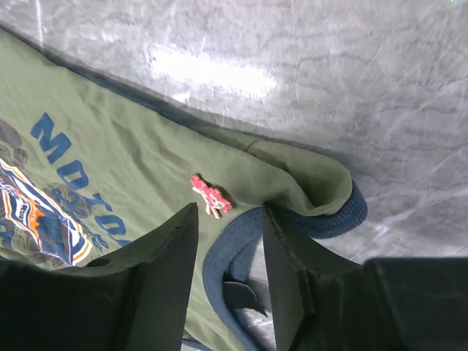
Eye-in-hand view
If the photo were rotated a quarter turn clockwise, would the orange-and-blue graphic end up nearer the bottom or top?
top
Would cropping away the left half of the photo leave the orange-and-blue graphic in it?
no
